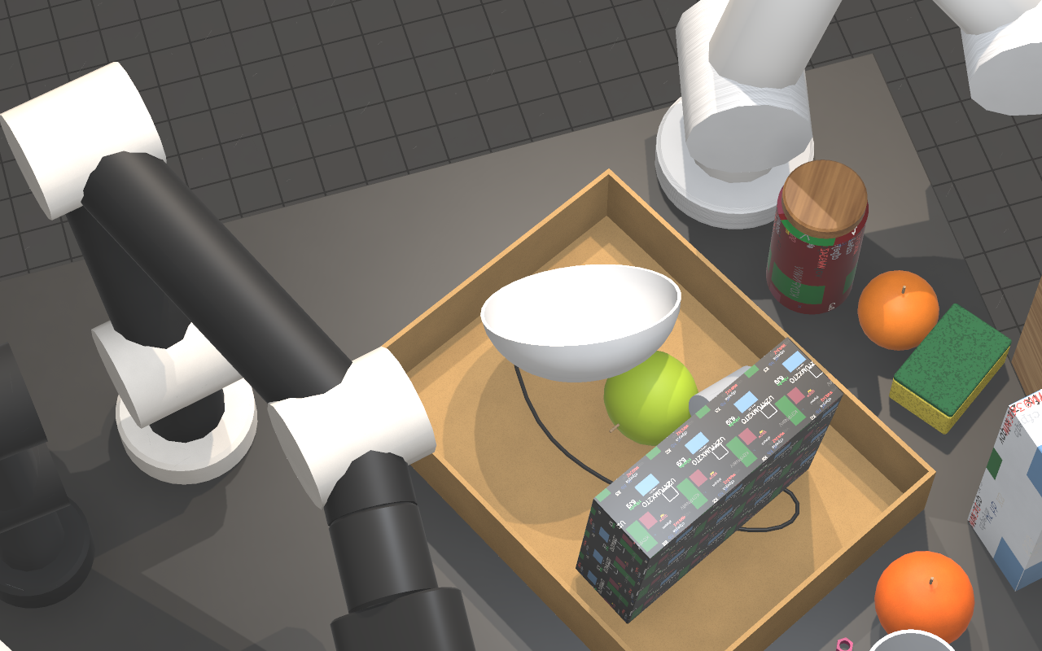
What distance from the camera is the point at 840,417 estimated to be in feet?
7.30

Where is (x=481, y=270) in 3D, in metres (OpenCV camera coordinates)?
(-0.034, -0.048, 2.244)

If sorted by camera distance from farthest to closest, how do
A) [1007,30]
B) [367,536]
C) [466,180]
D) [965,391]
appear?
[466,180]
[965,391]
[1007,30]
[367,536]

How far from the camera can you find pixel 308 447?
6.360ft

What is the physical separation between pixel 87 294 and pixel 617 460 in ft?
1.65

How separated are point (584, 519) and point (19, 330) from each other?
1.756 ft

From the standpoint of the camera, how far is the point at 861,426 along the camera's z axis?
2202 millimetres

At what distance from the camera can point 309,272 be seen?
233.0 centimetres

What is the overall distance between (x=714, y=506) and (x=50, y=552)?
1.822 feet

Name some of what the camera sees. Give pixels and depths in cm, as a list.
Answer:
- sponge (949,368): 223.5 cm
- box (706,479): 203.6 cm

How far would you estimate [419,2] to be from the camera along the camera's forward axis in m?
3.52

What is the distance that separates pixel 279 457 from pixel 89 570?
18.9 cm

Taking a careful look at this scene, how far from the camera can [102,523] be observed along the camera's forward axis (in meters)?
2.21

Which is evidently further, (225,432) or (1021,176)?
(1021,176)

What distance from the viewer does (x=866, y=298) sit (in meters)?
2.26

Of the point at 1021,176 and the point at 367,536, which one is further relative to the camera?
the point at 1021,176

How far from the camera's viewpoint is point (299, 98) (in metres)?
3.44

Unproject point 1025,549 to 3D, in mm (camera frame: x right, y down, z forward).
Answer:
(413, 184, 2117)
